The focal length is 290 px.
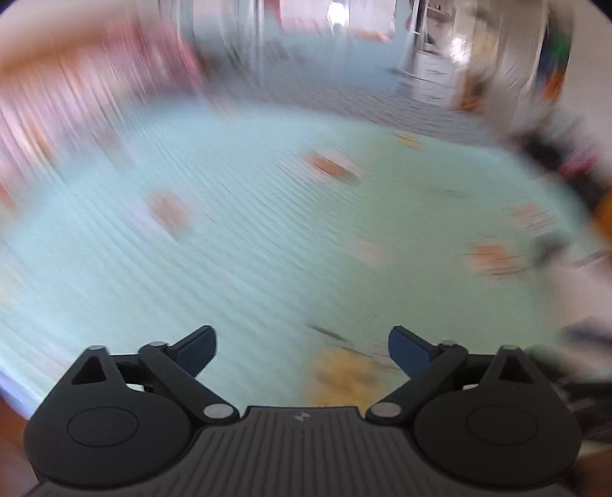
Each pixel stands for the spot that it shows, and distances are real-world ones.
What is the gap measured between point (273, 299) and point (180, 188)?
33.9cm

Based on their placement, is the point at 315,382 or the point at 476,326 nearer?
the point at 315,382

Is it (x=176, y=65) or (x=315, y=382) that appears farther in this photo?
(x=176, y=65)

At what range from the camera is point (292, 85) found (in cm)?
203.6

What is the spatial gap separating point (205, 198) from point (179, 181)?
107 millimetres

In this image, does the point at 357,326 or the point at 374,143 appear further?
the point at 374,143

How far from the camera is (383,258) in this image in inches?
15.78

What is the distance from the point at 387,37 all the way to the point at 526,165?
1643mm

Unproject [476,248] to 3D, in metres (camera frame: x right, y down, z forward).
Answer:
(0.307, -0.018, 0.430)

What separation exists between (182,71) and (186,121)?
39.0 centimetres

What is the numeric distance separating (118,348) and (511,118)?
2.978 m

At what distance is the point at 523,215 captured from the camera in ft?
1.796

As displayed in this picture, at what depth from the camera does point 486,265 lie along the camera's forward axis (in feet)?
1.303

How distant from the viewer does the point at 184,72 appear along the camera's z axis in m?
1.023

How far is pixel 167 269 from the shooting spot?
0.362m

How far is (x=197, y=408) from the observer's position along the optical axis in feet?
0.200

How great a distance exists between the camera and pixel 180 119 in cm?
92.7

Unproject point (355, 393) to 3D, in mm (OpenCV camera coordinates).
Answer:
(54, 132, 252)

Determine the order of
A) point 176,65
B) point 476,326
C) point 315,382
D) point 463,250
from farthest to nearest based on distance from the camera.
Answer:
point 176,65 → point 463,250 → point 476,326 → point 315,382

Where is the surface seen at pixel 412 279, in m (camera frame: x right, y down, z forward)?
(0.155, 0.028, 0.371)

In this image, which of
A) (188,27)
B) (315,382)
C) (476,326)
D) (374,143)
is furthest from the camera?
(188,27)

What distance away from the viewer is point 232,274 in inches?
14.28

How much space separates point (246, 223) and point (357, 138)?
0.536m
